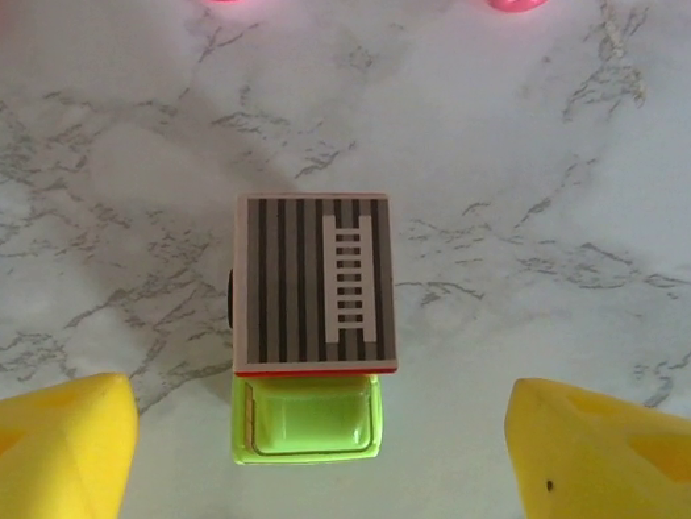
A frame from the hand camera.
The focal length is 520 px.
Prompt: Let me know whether pixel [390, 444] is farther from the camera than 20 cm.
Response: Nope.

Prompt: What distance separates pixel [354, 83] from the camera?
Response: Pixel [354, 83] lies at roughly 12.9 cm from the camera.

Prompt: depth from camera for pixel [129, 65]
Response: Pixel [129, 65] sits 12.2 cm from the camera.

Prompt: Is pixel [357, 335] more than 5 cm from where the picture was taken?
Response: Yep.

Prompt: what depth is pixel [363, 34] at
Response: The estimated depth of pixel [363, 34] from the camera is 13.2 cm.

